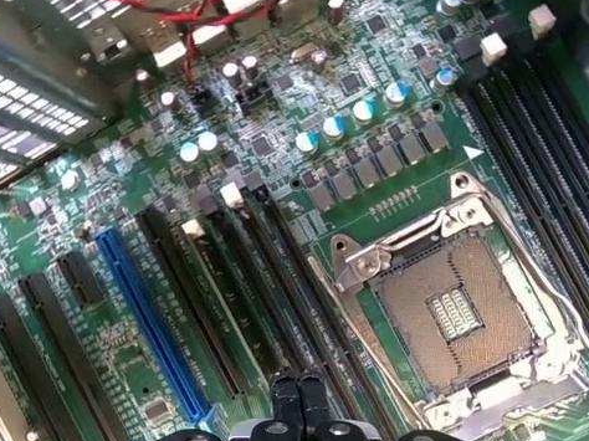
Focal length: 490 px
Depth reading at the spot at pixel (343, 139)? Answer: 0.211m
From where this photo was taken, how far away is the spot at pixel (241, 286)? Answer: 0.206m
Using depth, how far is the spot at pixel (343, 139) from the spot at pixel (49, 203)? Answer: 0.134m
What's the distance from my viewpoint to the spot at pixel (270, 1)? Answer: 0.191m
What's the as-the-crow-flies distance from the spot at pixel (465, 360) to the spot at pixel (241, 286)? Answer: 0.098m
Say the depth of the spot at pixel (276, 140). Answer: 0.212m
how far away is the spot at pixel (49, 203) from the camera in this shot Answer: 0.215m
